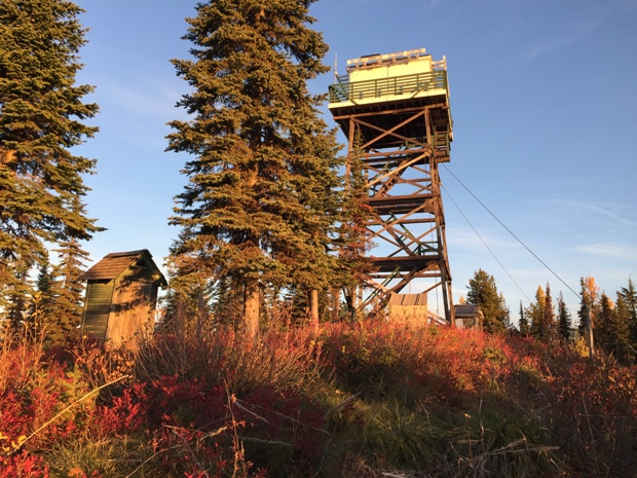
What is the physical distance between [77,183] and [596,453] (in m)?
15.3

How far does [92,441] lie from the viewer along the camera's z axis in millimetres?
4043

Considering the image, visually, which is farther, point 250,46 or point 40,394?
point 250,46

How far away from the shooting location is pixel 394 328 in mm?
9820

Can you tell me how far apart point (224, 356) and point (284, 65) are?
11586 millimetres

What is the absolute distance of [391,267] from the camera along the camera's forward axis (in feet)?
74.1

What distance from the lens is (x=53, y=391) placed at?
472 cm

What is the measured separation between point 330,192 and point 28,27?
36.0 ft

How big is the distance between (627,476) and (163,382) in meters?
4.42

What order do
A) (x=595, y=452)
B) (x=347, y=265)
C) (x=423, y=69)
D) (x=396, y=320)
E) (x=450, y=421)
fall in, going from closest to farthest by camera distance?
(x=595, y=452) → (x=450, y=421) → (x=396, y=320) → (x=347, y=265) → (x=423, y=69)

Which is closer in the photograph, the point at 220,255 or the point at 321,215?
the point at 220,255

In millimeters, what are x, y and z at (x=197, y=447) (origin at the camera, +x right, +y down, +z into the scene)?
(-903, 1560, 3357)

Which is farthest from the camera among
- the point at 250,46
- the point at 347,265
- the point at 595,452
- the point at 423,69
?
the point at 423,69

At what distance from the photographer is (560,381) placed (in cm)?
505

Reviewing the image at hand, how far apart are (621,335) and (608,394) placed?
45.5m

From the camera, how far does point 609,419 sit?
177 inches

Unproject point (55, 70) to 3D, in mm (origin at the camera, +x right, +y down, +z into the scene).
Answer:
(-7972, -5117, 13633)

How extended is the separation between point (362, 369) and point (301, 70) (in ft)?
35.7

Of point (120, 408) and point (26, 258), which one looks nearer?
point (120, 408)

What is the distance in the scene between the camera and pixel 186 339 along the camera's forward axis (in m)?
5.71

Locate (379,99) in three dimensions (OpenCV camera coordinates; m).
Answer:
(3.20, -7.31, 23.48)

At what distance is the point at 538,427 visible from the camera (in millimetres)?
4715

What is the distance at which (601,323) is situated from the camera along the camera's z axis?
155ft
